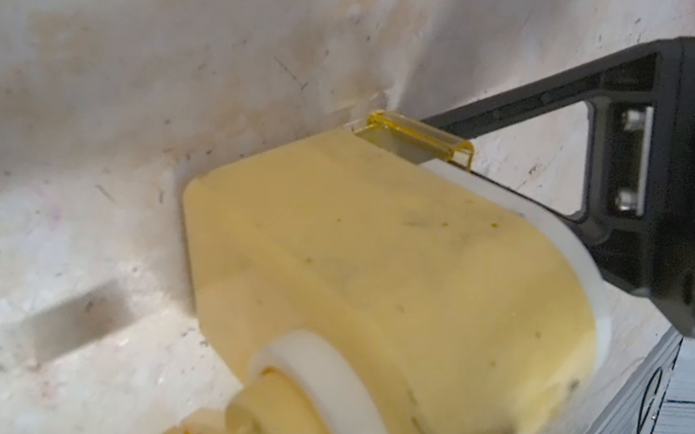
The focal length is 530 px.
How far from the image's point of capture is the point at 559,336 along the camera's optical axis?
10.3 cm

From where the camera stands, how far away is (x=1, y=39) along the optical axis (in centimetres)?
8.8

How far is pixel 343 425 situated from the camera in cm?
8.4

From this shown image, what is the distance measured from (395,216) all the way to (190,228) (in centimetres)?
5.0

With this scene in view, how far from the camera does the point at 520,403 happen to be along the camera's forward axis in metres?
0.10

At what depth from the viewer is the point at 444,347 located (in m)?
0.09

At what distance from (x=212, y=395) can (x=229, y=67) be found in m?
0.09

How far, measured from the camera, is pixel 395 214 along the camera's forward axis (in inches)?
4.44

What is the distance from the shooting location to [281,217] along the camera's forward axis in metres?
0.11

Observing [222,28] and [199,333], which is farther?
[199,333]

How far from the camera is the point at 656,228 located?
0.446 feet

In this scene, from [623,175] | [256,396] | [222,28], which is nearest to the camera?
[256,396]

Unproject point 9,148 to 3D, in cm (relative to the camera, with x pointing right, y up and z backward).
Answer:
(-6.4, 1.2, -9.7)

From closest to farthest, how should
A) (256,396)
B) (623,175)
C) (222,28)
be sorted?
(256,396), (222,28), (623,175)

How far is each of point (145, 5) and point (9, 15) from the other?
0.03 meters

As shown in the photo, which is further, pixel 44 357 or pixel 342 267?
pixel 44 357

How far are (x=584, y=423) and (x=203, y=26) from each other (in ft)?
1.80

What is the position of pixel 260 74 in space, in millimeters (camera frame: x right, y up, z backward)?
(-22, 33, -129)

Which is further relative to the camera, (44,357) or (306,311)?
(44,357)

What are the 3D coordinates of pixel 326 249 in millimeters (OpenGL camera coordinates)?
(-4, -5, -104)

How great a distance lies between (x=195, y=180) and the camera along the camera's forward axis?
125 mm

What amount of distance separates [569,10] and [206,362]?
0.19 meters

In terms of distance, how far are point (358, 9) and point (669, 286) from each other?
9.9 cm
